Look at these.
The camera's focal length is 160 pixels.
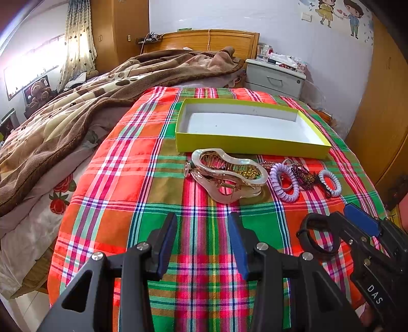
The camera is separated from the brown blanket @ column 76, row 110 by 47 cm.
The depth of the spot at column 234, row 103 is 32 cm.
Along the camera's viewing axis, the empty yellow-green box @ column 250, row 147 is 23 cm out.
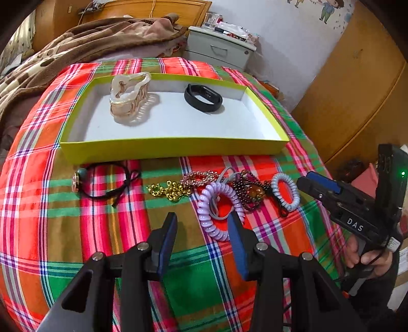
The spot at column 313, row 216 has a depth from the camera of 18 cm.
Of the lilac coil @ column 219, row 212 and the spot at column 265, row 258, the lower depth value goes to the spot at column 265, row 258.
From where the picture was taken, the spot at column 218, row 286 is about 11 cm away.
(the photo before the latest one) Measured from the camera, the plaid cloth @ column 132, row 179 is 20 cm away.
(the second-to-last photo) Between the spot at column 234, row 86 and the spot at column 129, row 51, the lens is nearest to the spot at column 234, row 86.
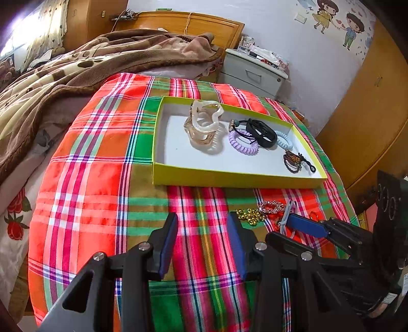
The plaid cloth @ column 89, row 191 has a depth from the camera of 14 cm.
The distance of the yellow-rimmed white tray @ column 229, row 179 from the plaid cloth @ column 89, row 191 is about 15 cm.
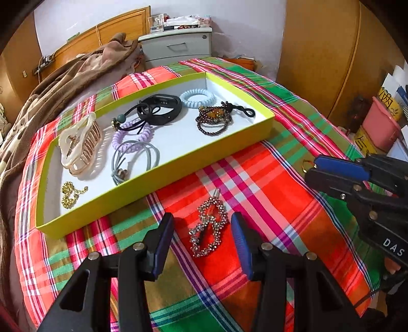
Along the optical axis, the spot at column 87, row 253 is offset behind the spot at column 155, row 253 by 3 cm.
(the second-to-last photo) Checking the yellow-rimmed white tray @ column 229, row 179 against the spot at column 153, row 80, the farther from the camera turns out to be the spot at column 153, row 80.
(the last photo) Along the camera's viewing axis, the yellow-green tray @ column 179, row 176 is 14 cm out.
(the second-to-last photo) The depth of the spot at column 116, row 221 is 13 cm.
